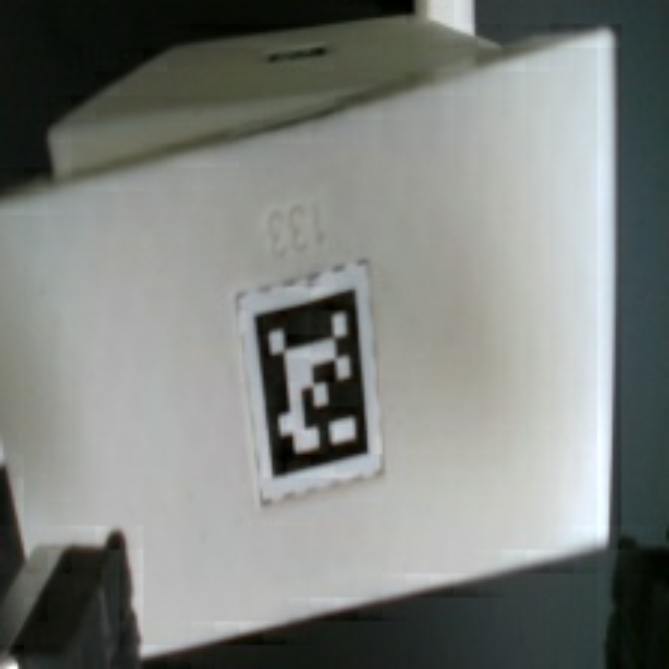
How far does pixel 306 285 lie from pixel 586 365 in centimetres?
5.6

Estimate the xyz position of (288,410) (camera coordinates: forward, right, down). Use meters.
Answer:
(0.093, -0.010, 0.009)

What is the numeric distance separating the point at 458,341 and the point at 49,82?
232 millimetres

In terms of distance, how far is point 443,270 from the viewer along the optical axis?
0.295 ft

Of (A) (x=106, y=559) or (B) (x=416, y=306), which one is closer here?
(A) (x=106, y=559)

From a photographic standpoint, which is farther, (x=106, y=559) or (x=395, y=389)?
(x=395, y=389)

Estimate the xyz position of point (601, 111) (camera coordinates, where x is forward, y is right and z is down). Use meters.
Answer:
(0.087, 0.048, -0.023)

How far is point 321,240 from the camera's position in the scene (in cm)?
8.8

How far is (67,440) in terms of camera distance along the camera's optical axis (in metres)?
0.091

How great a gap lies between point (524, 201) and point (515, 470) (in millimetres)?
31

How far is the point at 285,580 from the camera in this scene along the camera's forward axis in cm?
9.8

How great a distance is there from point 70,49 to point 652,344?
0.338 meters

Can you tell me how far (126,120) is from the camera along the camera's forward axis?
4.27 inches

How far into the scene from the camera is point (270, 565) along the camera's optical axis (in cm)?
9.7

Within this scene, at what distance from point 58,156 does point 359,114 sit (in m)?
0.076

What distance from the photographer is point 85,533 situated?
95 mm

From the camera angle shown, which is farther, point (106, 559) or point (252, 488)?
point (252, 488)

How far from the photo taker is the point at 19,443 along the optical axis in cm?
9.1

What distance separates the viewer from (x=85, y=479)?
0.093 metres

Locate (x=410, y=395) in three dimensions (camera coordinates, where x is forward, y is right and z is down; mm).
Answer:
(93, 14, 7)
